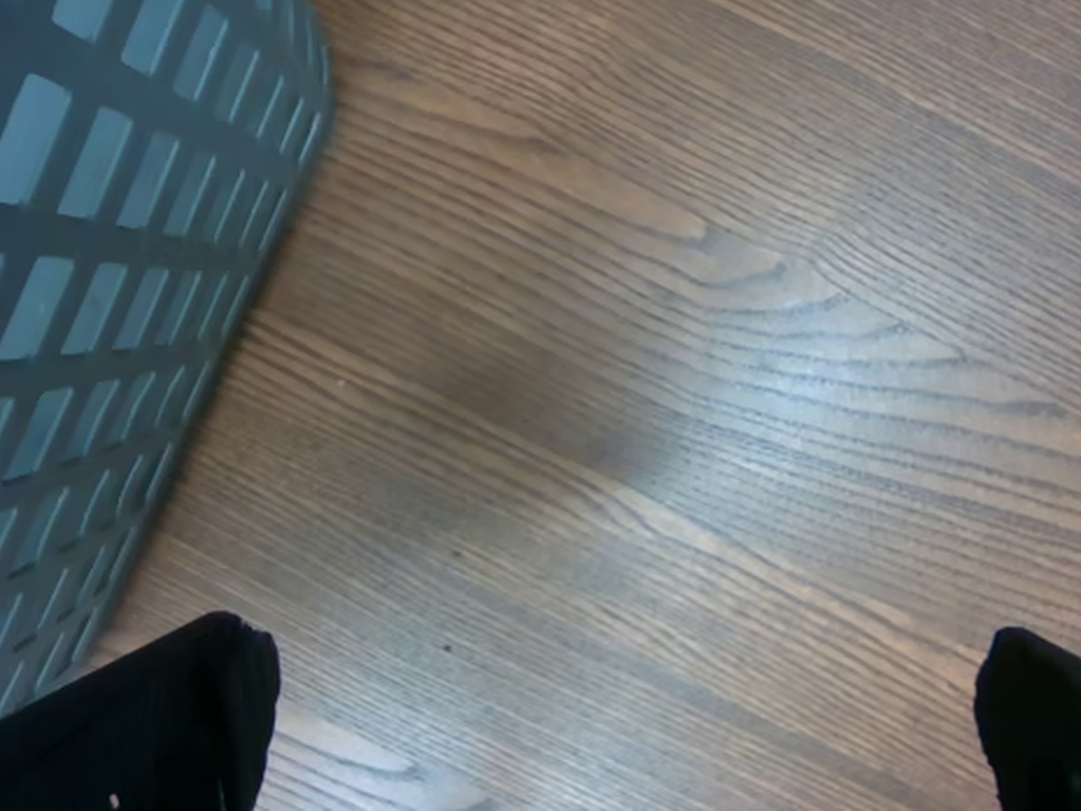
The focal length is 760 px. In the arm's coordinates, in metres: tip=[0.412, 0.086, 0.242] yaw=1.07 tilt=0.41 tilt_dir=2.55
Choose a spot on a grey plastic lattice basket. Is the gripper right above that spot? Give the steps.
Grey plastic lattice basket: at (99, 101)
Where the gripper would land: (595, 440)
Gap right in the picture ≈ -0.113 m
Gap up in the picture ≈ 0.093 m
Picture right, in the arm's axes = (cos(yaw), sin(yaw)) = (cos(1.07), sin(1.07)) = (0.480, 0.877)
Picture up, in the arm's axes = (-sin(yaw), cos(yaw)) = (-0.877, 0.480)
Move = gap right × picture right + gap up × picture up = -0.113 × (0.480, 0.877) + 0.093 × (-0.877, 0.480) = (-0.136, -0.054) m
Goal = tip + move = (0.412, 0.086) + (-0.136, -0.054) = (0.276, 0.032) m
Distance to move = √((-0.136)² + (-0.054)²) = 0.146 m
Lined up (within 0.02 m)? 0.146 ≥ 0.02, so no
